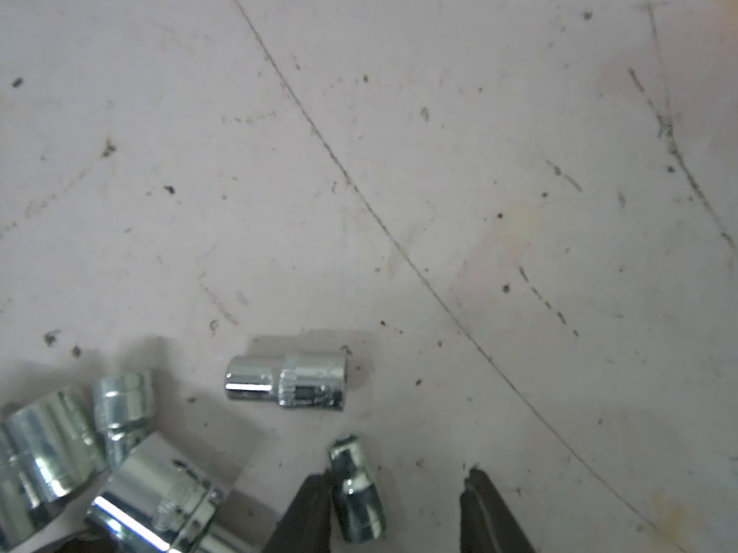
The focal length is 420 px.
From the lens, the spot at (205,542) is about 3.8in away.
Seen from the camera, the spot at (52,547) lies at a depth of 3.9in.
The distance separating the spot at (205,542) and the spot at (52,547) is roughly 1.4in.
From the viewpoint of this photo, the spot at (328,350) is 4.0in away.
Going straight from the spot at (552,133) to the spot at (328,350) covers 2.9in.
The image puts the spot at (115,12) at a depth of 3.9in.
